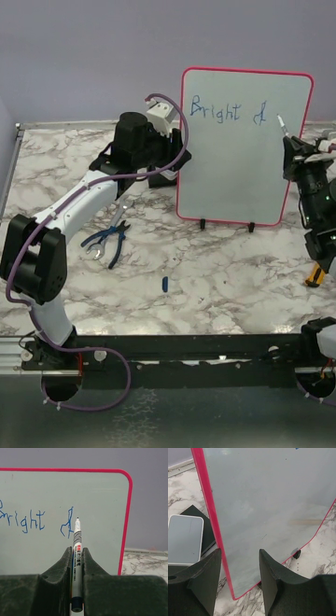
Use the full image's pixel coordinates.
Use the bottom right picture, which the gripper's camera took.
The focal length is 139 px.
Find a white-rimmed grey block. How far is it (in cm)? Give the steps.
Position in the image: (183, 538)
Endpoints: (180, 566), (184, 515)
Span in the image = √((184 − 180)² + (566 − 515)²) = 51 px
Actual span ≈ 10.5 cm
Depth = focal length × actual span ÷ span in the image = 139 × 10.5 ÷ 51 = 28.6 cm
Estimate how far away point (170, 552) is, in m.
0.262
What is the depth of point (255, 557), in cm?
22.3
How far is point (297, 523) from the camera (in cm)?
25.0
